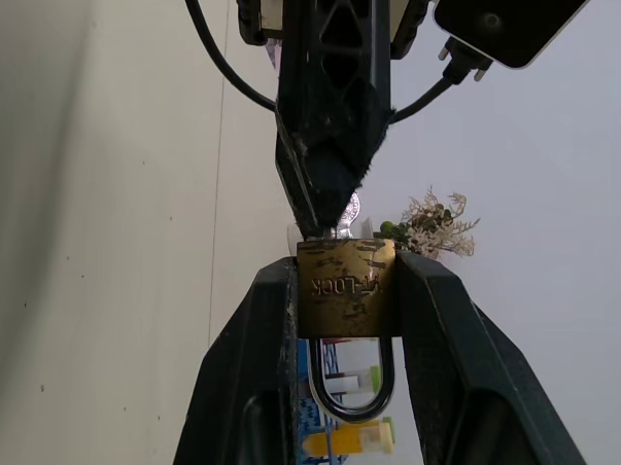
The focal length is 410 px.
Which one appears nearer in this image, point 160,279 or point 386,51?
point 386,51

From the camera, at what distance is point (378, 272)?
0.310 feet

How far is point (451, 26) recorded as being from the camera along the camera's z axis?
0.466 ft

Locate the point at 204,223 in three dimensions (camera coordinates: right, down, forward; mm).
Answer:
(-97, -8, 369)

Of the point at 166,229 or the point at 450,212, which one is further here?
the point at 450,212

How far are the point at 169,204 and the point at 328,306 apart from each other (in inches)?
9.67

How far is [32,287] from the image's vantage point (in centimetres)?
17.7

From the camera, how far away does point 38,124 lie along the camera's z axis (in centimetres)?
19.5

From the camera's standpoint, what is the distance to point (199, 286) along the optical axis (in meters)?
0.338

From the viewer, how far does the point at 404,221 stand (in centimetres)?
74.6

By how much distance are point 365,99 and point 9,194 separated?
6.62 inches

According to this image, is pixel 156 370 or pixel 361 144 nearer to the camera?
pixel 361 144

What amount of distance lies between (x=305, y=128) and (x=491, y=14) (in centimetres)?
9.2

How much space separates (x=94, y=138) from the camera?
234mm

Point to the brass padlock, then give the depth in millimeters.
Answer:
(346, 286), 94 millimeters

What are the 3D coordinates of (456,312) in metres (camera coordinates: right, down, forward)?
(0.025, 0.014, 0.070)

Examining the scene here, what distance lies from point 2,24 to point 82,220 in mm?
99

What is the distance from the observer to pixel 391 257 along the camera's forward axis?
0.313ft
